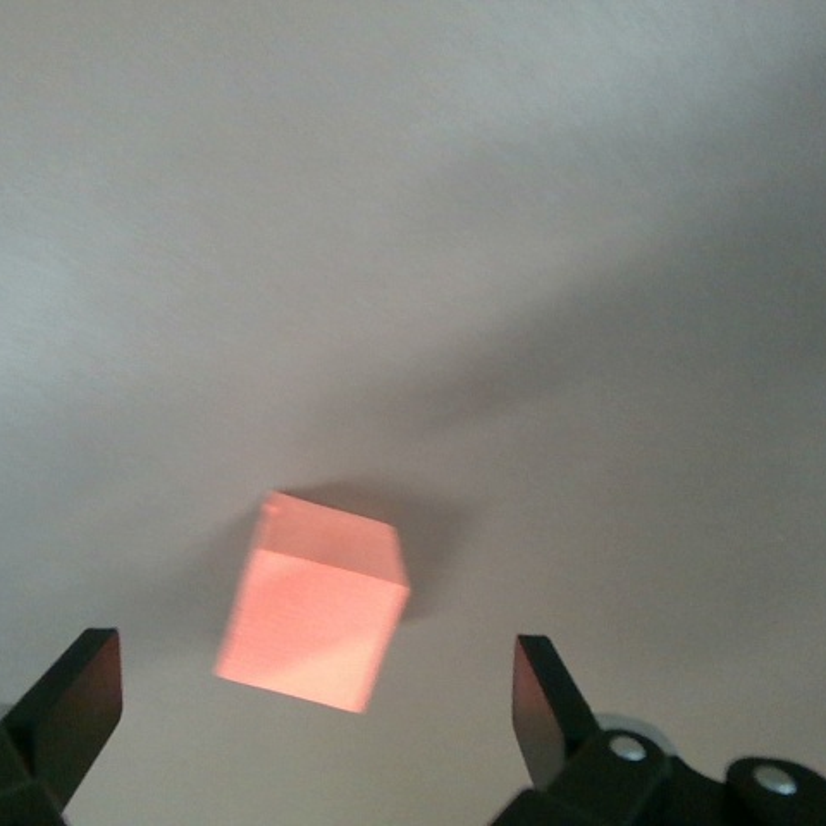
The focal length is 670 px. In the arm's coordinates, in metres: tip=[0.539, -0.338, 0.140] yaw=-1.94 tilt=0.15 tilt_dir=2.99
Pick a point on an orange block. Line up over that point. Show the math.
Orange block: at (315, 603)
Going straight down, the gripper lands at: (326, 482)
Gap right in the picture ≈ -0.004 m
Gap up in the picture ≈ -0.027 m
Picture right, in the arm's axes = (cos(yaw), sin(yaw)) = (cos(-1.94), sin(-1.94)) = (-0.361, -0.933)
Picture up, in the arm's axes = (-sin(yaw), cos(yaw)) = (0.933, -0.361)
Move = gap right × picture right + gap up × picture up = -0.004 × (-0.361, -0.933) + (-0.027) × (0.933, -0.361) = (-0.024, 0.013) m
Target = tip + move = (0.539, -0.338) + (-0.024, 0.013) = (0.515, -0.325) m
Distance to move = √((-0.024)² + 0.013²) = 0.027 m
Lined up before moving (within 0.02 m)? 0.027 ≥ 0.02, so no
